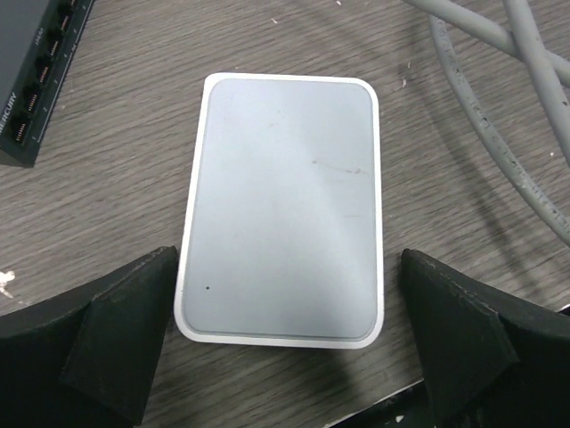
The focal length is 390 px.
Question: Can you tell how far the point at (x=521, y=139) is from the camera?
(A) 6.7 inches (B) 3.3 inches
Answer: A

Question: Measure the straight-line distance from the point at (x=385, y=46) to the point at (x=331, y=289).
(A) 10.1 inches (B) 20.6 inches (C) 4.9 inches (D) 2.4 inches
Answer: C

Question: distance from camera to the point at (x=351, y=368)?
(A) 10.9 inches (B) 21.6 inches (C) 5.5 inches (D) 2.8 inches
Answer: C

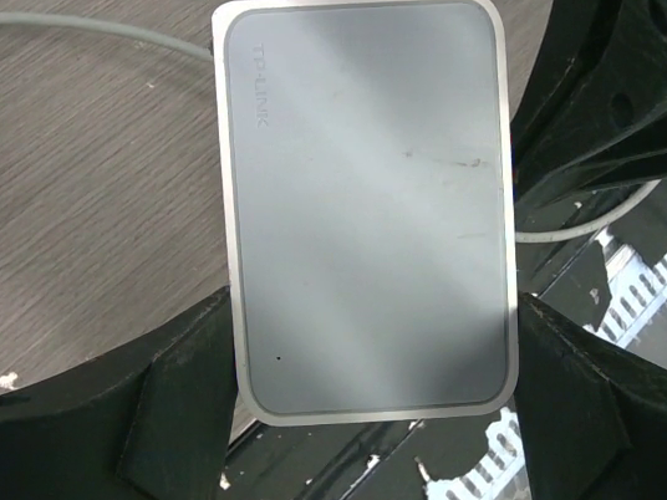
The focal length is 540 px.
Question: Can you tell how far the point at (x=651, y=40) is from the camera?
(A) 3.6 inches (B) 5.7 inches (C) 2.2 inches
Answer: A

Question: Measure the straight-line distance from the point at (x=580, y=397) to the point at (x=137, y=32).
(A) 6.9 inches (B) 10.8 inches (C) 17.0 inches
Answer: B

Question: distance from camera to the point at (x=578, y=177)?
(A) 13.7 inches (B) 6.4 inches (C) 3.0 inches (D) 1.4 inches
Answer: B

